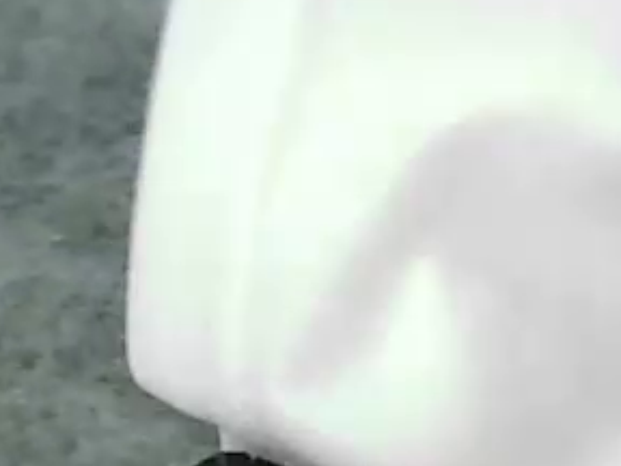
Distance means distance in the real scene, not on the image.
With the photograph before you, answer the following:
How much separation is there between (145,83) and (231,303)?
0.096ft

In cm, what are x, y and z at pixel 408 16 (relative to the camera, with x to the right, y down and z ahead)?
(1.1, -2.5, 11.8)

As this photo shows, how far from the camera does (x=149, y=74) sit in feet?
0.404

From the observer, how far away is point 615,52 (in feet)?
0.372

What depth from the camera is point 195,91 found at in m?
0.122

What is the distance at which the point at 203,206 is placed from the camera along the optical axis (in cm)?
12.2

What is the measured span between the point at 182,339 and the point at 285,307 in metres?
0.015

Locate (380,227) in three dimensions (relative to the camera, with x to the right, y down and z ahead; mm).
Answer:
(8, -1, 116)

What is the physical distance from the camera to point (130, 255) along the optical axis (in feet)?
0.409

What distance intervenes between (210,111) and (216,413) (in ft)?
0.123

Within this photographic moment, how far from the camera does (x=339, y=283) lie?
11.7 cm

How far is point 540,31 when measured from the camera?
0.115 metres

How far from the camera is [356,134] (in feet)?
0.384

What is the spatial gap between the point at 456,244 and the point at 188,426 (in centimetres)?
4.2

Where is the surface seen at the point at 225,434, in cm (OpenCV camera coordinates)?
(-1.1, 2.6, 12.4)

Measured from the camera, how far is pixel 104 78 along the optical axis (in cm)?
12.4
